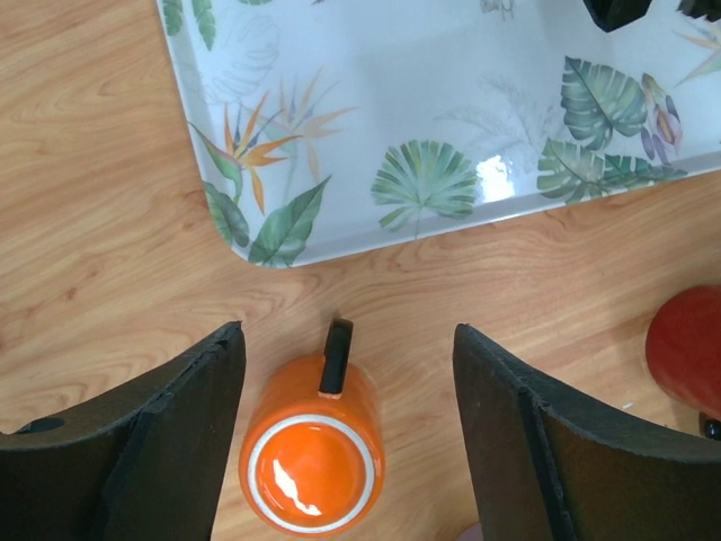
Operator: From pixel (429, 169), how far is pixel (149, 319)? In cm, please.
Robot: around 22.2 cm
Operator: Determine whether pixel (429, 169) is located at a distance greater than 10 cm from the camera.
Robot: yes
Operator: Please tell me the depth of pixel (437, 472) as seen from the camera. In cm, please.
Robot: around 35.9 cm
Operator: Work out how far pixel (149, 319) is from the camera's viewpoint. In cm, please.
Robot: around 34.1 cm
